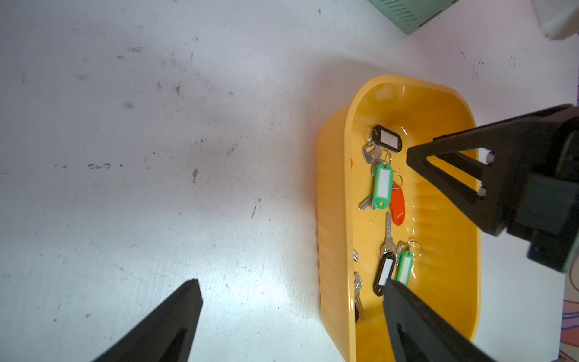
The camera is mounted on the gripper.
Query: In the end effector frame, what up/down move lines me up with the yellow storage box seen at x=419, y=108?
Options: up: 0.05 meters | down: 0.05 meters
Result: up: 0.05 meters
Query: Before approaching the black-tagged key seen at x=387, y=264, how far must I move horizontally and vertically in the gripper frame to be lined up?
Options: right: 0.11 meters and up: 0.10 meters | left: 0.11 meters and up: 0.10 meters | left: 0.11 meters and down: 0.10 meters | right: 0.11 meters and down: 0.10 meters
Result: right: 0.11 meters and down: 0.10 meters
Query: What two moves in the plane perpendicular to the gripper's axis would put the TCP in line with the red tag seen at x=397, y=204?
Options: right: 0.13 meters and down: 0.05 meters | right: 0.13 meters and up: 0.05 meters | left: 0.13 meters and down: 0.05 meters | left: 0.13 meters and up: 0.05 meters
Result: right: 0.13 meters and down: 0.05 meters
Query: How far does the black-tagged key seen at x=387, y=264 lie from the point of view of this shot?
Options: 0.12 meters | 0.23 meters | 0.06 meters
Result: 0.23 meters
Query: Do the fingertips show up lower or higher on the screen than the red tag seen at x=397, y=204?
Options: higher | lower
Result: lower
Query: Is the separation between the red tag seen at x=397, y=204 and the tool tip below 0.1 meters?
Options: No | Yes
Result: No
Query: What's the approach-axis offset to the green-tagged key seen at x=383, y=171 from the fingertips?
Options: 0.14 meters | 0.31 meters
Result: 0.14 meters
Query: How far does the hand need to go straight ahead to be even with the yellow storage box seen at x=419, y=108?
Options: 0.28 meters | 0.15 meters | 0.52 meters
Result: 0.15 meters
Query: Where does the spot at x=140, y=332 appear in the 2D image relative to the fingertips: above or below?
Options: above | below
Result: below
